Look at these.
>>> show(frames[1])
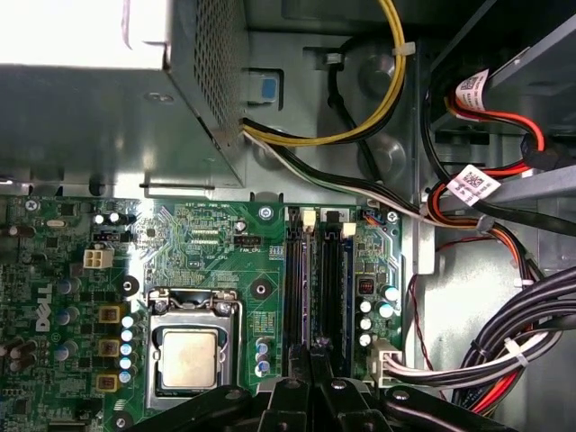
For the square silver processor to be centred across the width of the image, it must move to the right.
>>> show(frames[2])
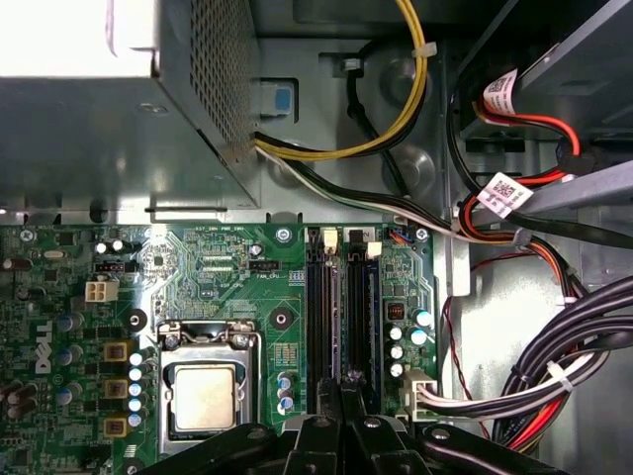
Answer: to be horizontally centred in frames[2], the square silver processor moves right.
